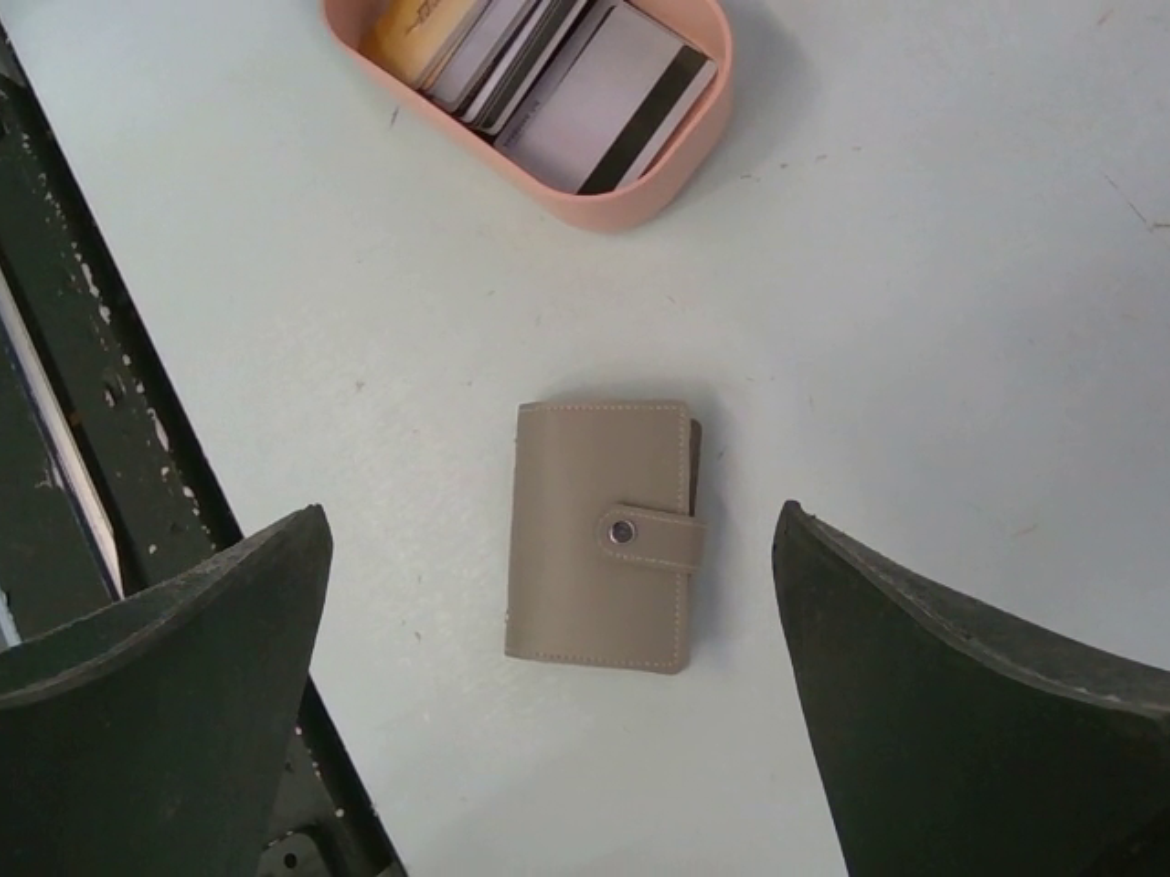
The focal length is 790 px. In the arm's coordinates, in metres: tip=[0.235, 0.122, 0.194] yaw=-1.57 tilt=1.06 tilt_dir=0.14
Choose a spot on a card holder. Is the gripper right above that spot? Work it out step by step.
Card holder: at (606, 547)
Spot straight below the gripper: (649, 542)
Error right in the image ≈ -0.016 m
Error up in the image ≈ -0.002 m
Image right, in the arm's axes = (cos(yaw), sin(yaw)) = (cos(-1.57), sin(-1.57)) = (0.001, -1.000)
Image up, in the arm's axes = (-sin(yaw), cos(yaw)) = (1.000, 0.001)
Move = error right × image right + error up × image up = -0.016 × (0.001, -1.000) + (-0.002) × (1.000, 0.001) = (-0.002, 0.016) m
New position = tip + move = (0.235, 0.122) + (-0.002, 0.016) = (0.233, 0.138) m
Length of the move = √((-0.002)² + 0.016²) = 0.016 m
Lined up (within 0.02 m)? 0.016 < 0.02, so yes
